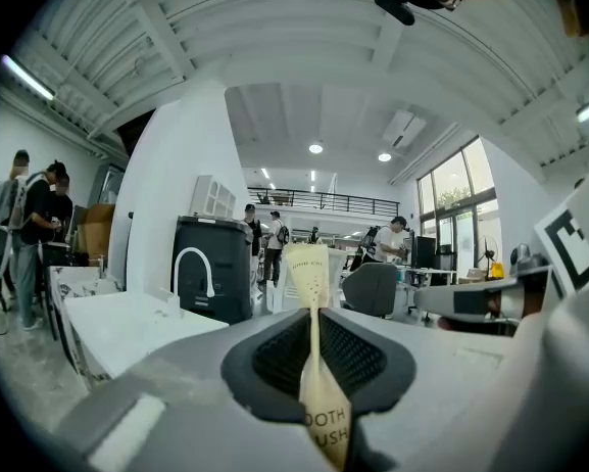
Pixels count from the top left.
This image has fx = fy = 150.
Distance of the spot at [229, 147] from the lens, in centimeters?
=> 285.6 cm.
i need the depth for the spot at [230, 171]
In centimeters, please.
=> 304.7 cm.
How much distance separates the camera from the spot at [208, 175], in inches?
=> 88.1 in.
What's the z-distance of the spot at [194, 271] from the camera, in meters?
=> 0.990 m.
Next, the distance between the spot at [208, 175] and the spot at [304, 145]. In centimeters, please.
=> 448.6 cm.
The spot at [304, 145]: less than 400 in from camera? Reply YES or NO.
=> YES.
